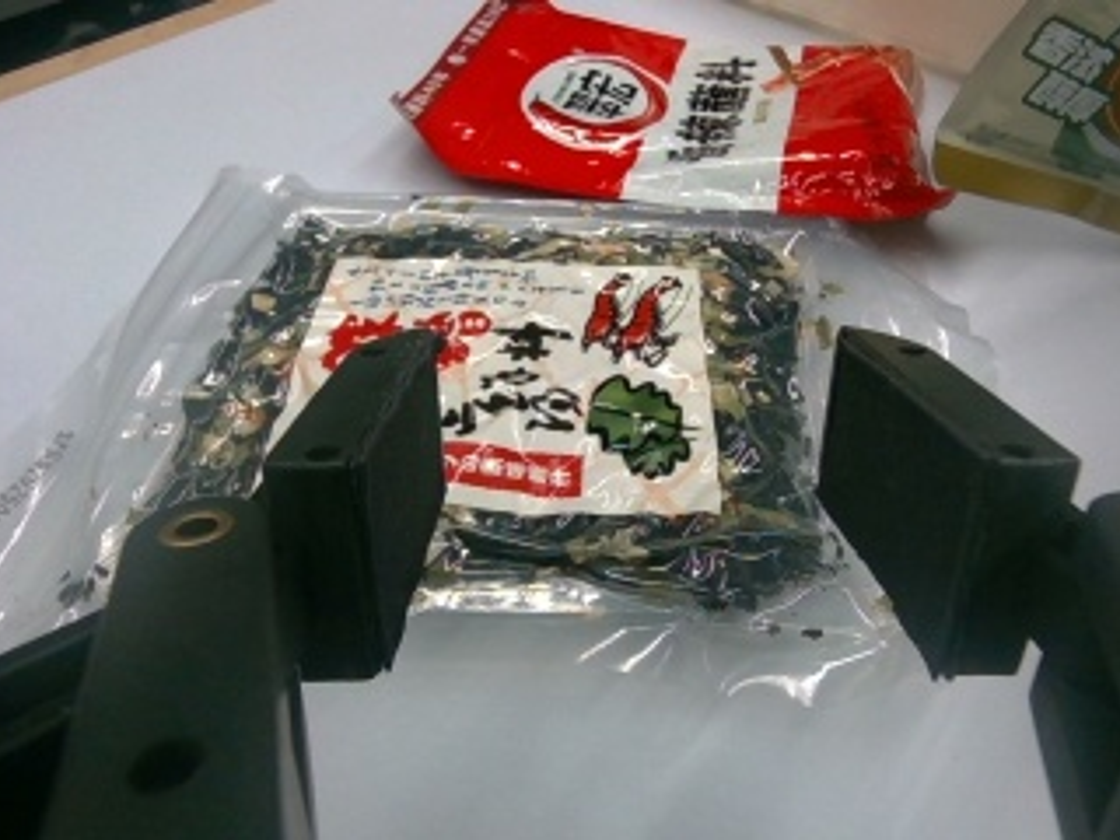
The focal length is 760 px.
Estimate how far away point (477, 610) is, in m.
0.172
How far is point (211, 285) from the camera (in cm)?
24.4
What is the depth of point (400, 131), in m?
0.329
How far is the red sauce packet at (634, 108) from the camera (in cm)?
30.9
